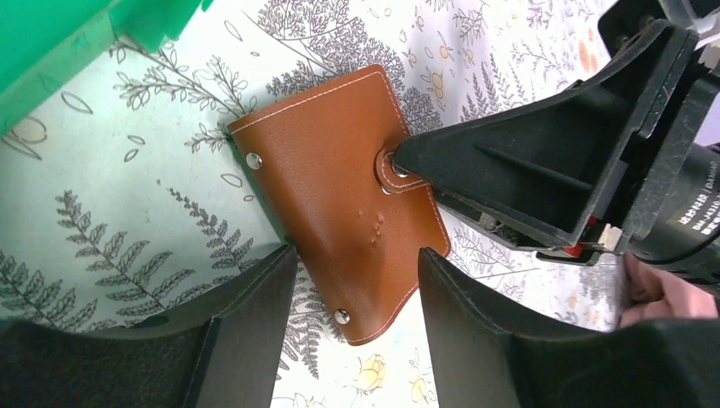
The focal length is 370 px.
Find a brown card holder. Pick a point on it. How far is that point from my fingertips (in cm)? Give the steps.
Where the fingertips would meet: pixel (356, 254), depth ≈ 14.9 cm
Brown card holder: pixel (358, 216), depth ≈ 15.6 cm
Ahead = object depth - fingertip depth = 15.6 - 14.9 = 0.7 cm
Right of the fingertips ≈ 0.1 cm
Down from the fingertips ≈ -1.5 cm
Straight-line distance = sqrt(ahead^2 + right^2 + down^2) = sqrt(0.7^2 + 0.1^2 + (-1.5)^2) = 1.7 cm
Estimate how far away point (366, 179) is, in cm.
16.0
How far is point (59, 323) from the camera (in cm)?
10.2
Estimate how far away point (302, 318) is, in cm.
15.5
